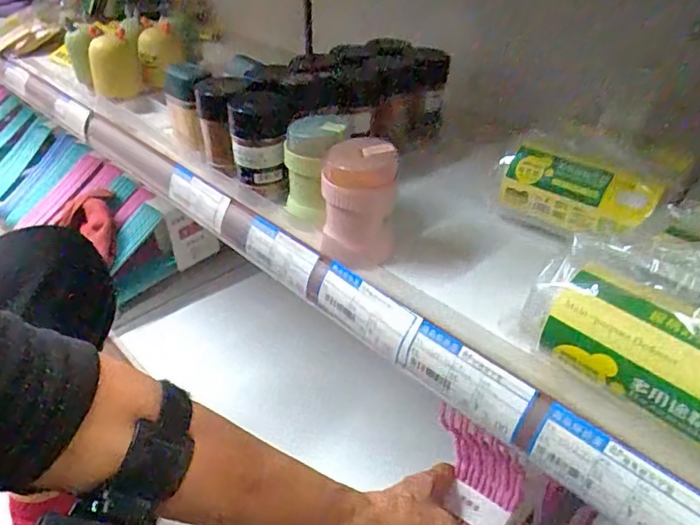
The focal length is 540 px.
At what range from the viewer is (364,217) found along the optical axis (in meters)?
0.38

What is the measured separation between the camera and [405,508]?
1.313ft

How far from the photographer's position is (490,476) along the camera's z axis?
46.6 centimetres

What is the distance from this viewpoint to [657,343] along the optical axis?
26.5 cm

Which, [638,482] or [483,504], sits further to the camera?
[483,504]

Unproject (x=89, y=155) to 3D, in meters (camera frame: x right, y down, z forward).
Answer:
(-0.484, -0.199, 0.990)

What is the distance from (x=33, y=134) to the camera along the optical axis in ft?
3.48

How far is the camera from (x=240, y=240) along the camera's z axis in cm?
47.4

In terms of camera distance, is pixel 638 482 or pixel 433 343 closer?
pixel 638 482

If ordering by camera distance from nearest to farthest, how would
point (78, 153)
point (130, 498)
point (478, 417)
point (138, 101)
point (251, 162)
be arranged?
point (130, 498)
point (478, 417)
point (251, 162)
point (138, 101)
point (78, 153)

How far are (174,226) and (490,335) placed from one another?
62.8 cm

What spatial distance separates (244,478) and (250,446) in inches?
0.79

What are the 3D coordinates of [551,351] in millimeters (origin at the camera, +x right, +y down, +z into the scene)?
(111, 49, 305)

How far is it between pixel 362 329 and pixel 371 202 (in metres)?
0.09

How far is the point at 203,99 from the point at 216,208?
0.322ft

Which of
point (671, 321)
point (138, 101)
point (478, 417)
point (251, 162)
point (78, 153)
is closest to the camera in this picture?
point (671, 321)

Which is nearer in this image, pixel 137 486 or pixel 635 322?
pixel 635 322

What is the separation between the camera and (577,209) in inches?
15.75

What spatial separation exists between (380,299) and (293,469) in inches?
5.05

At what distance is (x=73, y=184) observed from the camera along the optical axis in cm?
101.2

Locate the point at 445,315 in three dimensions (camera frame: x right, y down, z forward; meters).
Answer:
(0.060, 0.034, 0.347)

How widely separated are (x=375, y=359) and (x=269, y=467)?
379 millimetres

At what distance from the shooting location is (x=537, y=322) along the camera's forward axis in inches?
12.02
